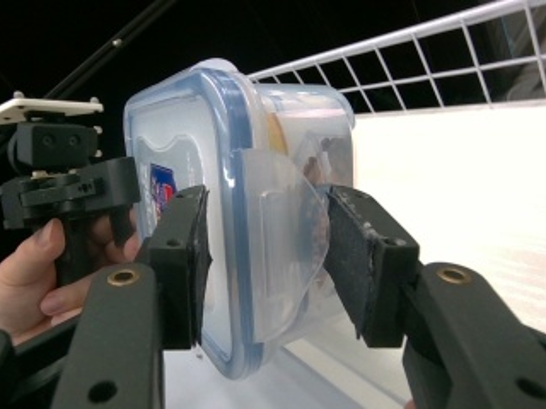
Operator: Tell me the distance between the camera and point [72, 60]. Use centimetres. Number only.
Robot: 101.6
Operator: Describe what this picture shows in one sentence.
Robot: A black gripper holds a clear plastic container with a blue-edged lid near a white wire rack, while a hand holding another black device is visible on the left.
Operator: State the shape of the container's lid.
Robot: The lid is rectangular with rounded corners.
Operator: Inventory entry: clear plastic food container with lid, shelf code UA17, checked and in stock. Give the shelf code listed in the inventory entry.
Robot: UA17
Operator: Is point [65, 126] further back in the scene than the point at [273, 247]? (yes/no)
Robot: yes
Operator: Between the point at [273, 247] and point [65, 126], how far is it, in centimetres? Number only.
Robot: 21.9
